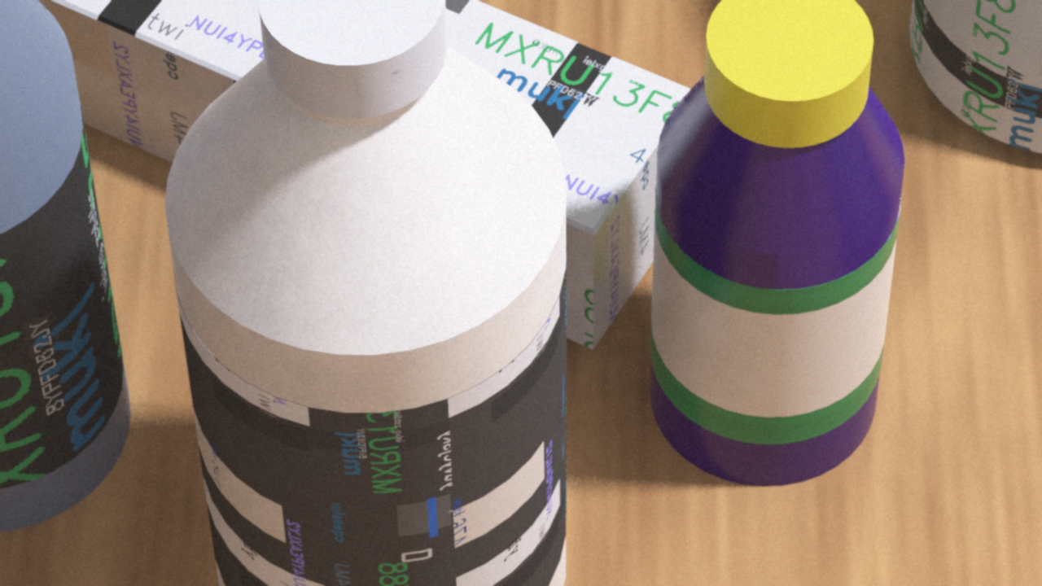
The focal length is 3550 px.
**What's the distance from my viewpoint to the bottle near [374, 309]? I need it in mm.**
586 mm.

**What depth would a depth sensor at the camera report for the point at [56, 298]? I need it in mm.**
662 mm.

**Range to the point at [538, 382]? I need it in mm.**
623 mm.

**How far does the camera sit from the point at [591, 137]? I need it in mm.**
716 mm.

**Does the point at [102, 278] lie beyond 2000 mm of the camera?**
No.

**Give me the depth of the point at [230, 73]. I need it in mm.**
727 mm.

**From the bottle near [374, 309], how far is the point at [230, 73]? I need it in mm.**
154 mm.

